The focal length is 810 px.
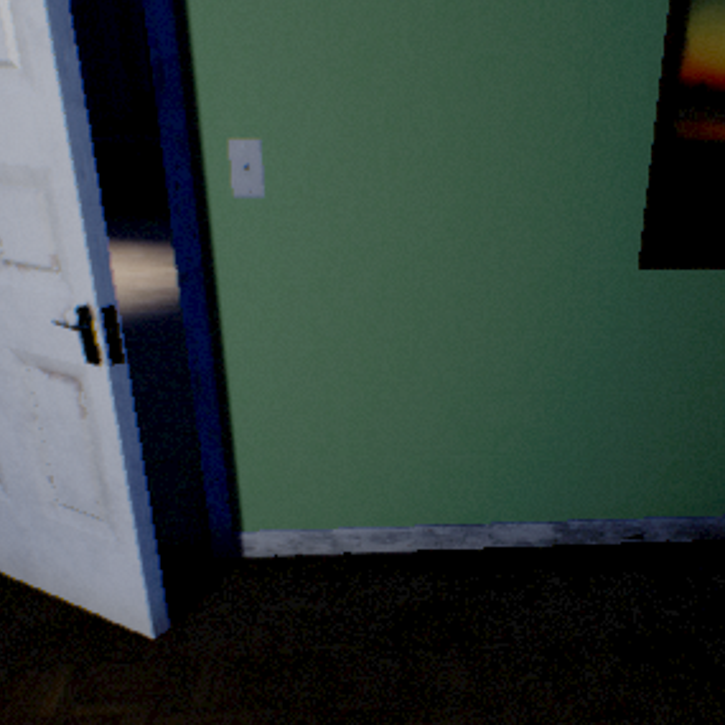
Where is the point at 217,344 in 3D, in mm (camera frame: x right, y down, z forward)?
(-496, -43, 3038)

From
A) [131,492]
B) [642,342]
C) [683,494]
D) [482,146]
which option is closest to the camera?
[131,492]

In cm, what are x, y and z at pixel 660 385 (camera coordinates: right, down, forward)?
(117, 9, 307)

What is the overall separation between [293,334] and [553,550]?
1.36m

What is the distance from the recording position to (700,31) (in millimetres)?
2696

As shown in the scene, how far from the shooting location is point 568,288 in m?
2.96

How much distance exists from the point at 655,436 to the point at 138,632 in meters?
2.07

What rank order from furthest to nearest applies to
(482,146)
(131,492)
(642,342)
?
1. (642,342)
2. (482,146)
3. (131,492)

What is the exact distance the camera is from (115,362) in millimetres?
2514

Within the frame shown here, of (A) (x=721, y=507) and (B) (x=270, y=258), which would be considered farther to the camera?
(A) (x=721, y=507)

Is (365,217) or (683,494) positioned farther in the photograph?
(683,494)

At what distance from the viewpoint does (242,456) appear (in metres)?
3.17

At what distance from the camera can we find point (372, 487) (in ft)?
10.5

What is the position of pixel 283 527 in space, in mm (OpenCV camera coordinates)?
(-300, 676, 3266)

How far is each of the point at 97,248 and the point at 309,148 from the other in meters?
0.79

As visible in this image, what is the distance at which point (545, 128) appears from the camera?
9.18 ft

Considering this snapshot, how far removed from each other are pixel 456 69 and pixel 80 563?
2.09 meters

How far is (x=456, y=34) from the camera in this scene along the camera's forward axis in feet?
8.94

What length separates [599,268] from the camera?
294 cm

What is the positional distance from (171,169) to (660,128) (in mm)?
1621

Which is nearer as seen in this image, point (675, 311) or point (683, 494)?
point (675, 311)

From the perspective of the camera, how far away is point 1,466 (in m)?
3.01

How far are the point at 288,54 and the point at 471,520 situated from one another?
180 cm
